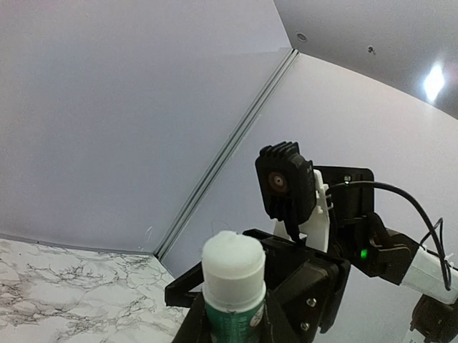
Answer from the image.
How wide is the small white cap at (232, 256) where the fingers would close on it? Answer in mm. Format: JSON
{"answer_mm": 16}

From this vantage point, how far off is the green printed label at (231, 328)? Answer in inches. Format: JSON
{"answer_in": 2.5}

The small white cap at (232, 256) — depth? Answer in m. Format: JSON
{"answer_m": 0.060}

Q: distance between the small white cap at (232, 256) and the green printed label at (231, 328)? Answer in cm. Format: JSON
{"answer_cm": 2.7}

